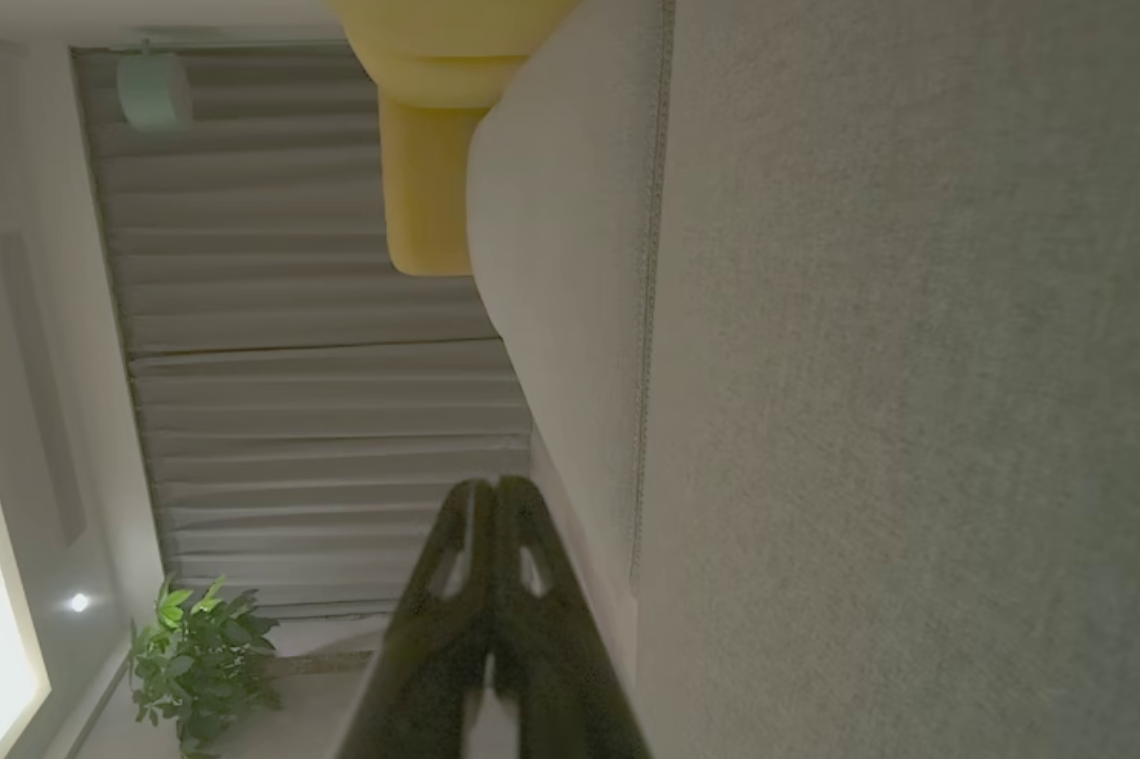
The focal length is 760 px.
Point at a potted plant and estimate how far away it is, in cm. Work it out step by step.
Pixel: (201, 664)
Edge pixels: (132, 679), (270, 670)
Size in the image = sqrt((270 - 132)**2 + (679 - 670)**2) = 138 px
True size ~ 61.2 cm
Distance from the camera = focal length * true size / size in the image = 760 * 61.2 / 138 = 337.0 cm
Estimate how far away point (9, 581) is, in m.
3.100
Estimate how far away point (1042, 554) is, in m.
0.141
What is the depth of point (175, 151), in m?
3.521
